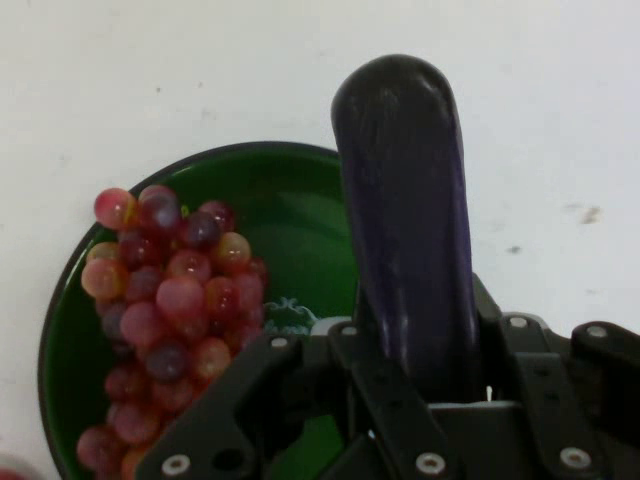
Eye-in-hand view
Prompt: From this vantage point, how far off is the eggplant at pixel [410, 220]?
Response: 15.0 cm.

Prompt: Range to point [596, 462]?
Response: 9.3 cm.

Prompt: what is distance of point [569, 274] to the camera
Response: 33.7 cm.

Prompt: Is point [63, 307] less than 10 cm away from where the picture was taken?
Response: Nope.

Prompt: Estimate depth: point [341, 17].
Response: 37.3 cm.

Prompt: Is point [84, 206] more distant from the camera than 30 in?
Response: Nope.

